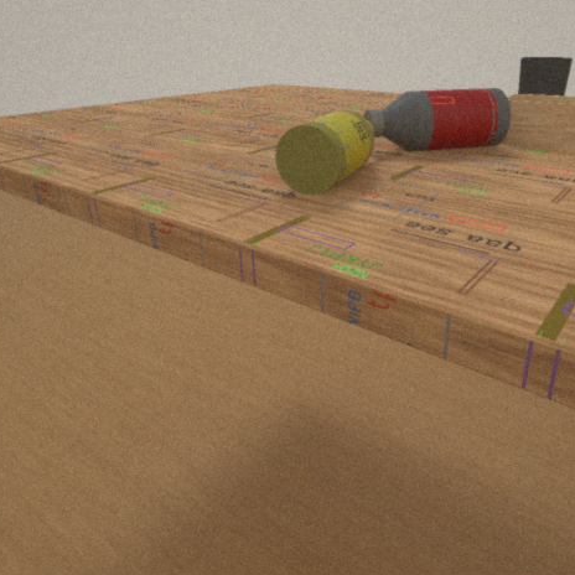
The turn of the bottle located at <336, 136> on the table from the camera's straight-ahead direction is 28°.
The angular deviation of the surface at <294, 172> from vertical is 0°.
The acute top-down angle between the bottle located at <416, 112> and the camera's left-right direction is 11°.
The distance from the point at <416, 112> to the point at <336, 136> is 0.16 metres.
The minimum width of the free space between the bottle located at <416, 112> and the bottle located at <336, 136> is 0.02 metres.
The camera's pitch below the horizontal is 28°.
